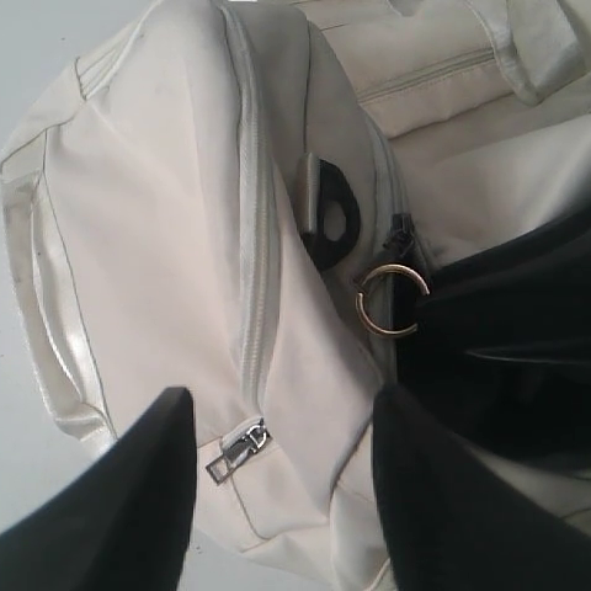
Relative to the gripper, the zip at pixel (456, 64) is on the right.
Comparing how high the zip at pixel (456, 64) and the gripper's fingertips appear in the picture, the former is higher.
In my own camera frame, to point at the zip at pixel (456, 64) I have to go up.
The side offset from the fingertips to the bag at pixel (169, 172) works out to 2.1 inches left.
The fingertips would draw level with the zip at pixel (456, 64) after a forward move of 14.1 inches.
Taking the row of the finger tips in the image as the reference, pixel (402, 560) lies below it.
